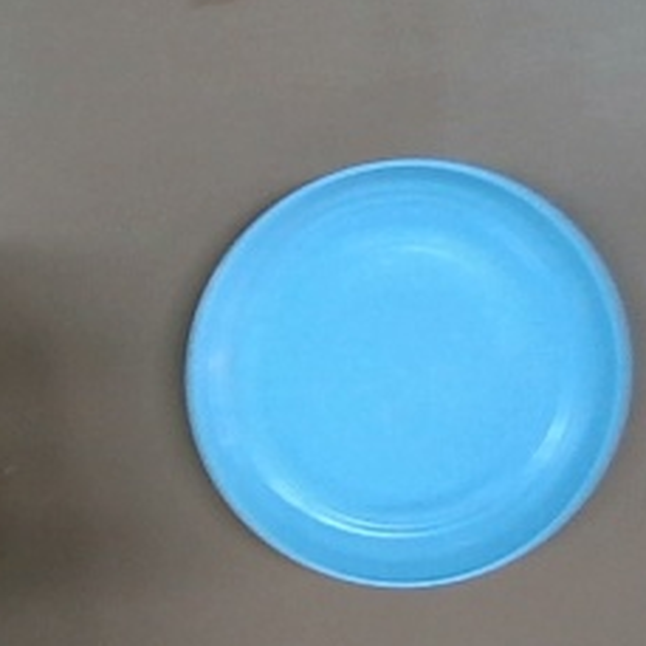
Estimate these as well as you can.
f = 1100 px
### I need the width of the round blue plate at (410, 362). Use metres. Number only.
0.202

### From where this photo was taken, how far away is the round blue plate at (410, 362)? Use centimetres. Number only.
51.1

